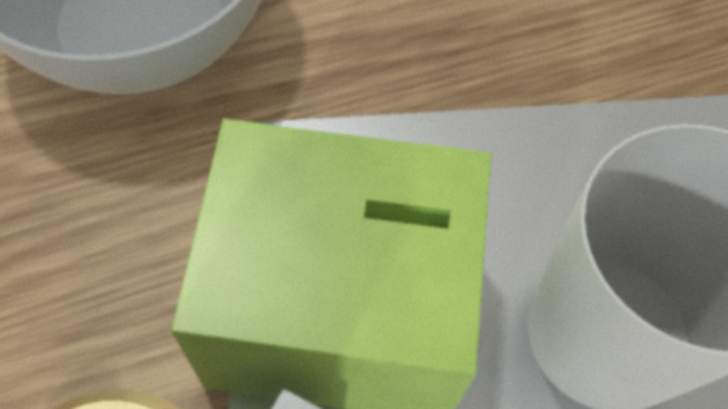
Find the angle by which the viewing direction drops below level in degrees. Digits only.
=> 62
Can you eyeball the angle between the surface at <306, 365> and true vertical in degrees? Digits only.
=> 0
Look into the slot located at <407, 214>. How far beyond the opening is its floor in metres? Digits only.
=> 0.011
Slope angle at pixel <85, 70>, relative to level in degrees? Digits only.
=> 83
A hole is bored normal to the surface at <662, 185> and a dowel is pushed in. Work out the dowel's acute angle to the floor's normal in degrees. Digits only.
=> 87
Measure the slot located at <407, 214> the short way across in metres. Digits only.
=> 0.008
